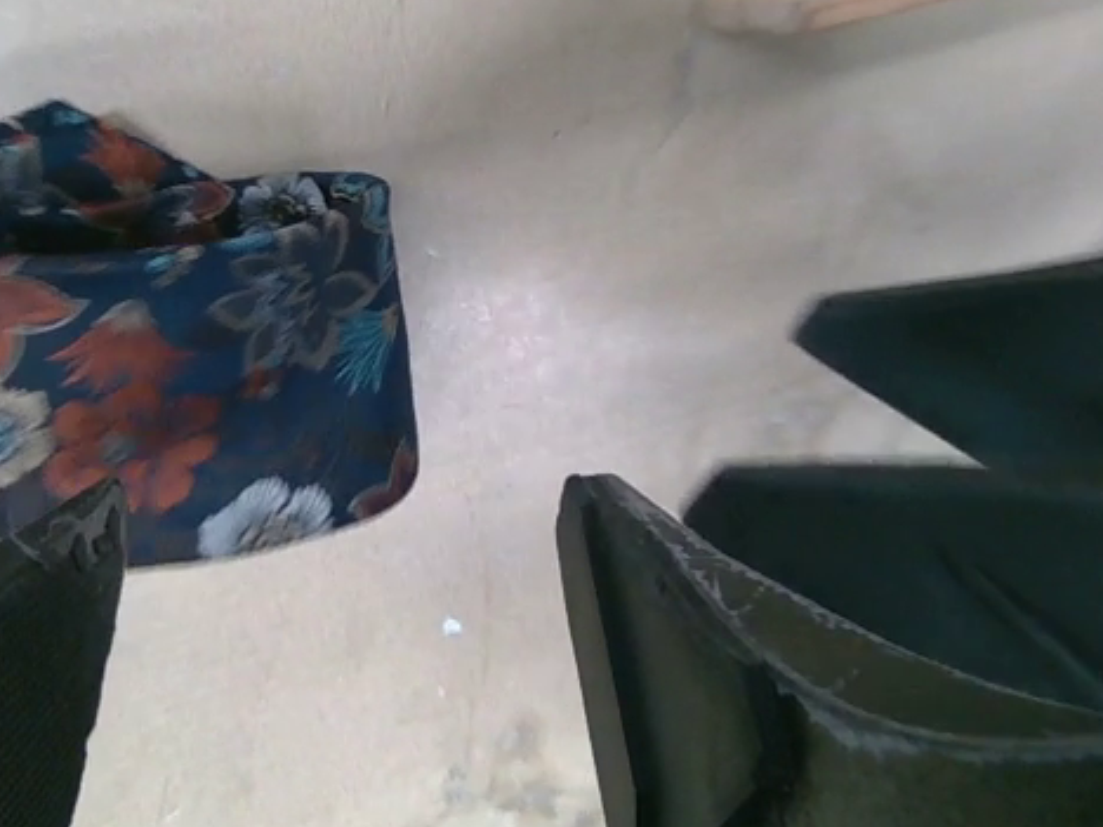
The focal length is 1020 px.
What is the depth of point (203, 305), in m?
0.18
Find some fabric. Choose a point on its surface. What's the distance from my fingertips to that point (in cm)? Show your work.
Where the fingertips would meet: at (362, 499), depth ≈ 14.8 cm
Fabric: at (133, 312), depth ≈ 17.7 cm
Ahead = object depth - fingertip depth = 17.7 - 14.8 = 2.9 cm
Right of the fingertips ≈ -4.2 cm
Down from the fingertips ≈ -2.8 cm
Distance = √(ahead² + right² + down²) = √(2.9² + (-4.2)² + (-2.8)²) = 5.8 cm
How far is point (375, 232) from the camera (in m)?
0.20
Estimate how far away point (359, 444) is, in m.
0.21
